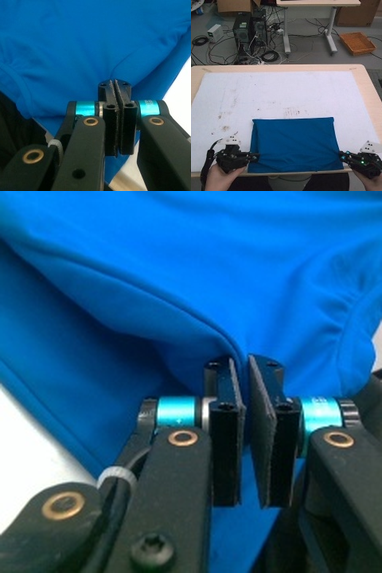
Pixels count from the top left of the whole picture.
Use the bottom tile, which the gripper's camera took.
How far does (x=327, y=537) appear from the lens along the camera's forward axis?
0.234 ft

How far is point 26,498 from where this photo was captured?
0.115 m

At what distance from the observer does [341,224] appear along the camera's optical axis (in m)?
0.211

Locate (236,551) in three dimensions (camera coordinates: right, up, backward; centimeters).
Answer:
(1.3, -4.9, -9.9)

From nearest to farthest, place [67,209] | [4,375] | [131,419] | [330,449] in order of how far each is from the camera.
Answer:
[330,449], [4,375], [131,419], [67,209]

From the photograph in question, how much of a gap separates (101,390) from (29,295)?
0.151 ft

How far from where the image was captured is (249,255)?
18.1 cm

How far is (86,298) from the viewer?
0.403 feet

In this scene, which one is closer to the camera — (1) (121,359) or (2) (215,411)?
(2) (215,411)

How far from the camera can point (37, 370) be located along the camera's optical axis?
0.393 ft

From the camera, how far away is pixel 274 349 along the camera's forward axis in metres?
0.155

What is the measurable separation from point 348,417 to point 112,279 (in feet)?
0.270

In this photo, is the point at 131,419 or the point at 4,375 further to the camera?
the point at 131,419

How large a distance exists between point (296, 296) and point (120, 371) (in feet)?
0.318

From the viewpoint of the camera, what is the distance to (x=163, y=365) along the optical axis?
15.0 cm

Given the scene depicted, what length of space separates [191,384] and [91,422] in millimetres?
43

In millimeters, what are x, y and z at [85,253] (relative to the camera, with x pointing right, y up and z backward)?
(-36, 43, -119)

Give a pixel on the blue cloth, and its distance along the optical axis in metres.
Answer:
[191,263], 0.169 metres
